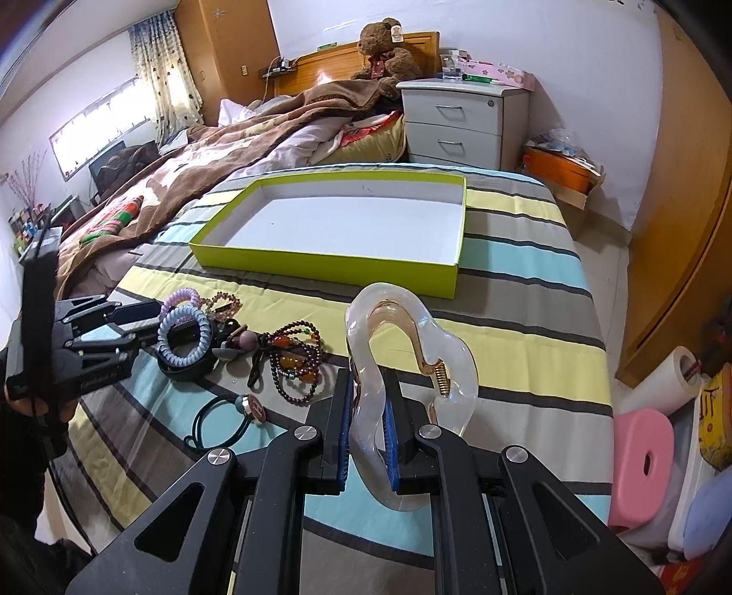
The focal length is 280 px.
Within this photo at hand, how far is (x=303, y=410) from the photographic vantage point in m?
0.165

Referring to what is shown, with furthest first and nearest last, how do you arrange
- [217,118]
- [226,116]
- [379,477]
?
1. [217,118]
2. [226,116]
3. [379,477]

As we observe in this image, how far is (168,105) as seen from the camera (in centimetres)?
162.4

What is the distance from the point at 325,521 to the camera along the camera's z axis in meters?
0.117

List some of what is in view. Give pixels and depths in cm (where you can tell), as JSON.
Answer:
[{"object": "striped cloth", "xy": [526, 321], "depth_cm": 17.9}, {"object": "brown blanket", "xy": [206, 151], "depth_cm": 102.6}, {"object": "lime green box", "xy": [320, 266], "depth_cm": 21.9}, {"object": "white nightstand", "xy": [462, 119], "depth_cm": 76.3}, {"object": "pink stool", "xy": [641, 462]}]

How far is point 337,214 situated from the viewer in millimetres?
303

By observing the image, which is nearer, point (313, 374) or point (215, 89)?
point (313, 374)

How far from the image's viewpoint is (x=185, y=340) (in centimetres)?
21.0

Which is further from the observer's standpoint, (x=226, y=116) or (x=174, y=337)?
(x=226, y=116)

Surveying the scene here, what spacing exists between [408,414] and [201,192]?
785mm

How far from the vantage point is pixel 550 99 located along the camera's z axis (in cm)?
75.6

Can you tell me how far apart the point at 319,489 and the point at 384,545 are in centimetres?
8.6

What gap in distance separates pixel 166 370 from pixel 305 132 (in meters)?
0.845

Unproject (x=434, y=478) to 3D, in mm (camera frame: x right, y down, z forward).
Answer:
(18, 45, 62)

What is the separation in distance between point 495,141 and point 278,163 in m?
0.694

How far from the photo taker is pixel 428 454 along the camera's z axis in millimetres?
71

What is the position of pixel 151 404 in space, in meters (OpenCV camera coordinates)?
(-0.178, 0.081, 0.176)

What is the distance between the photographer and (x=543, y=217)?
0.257m
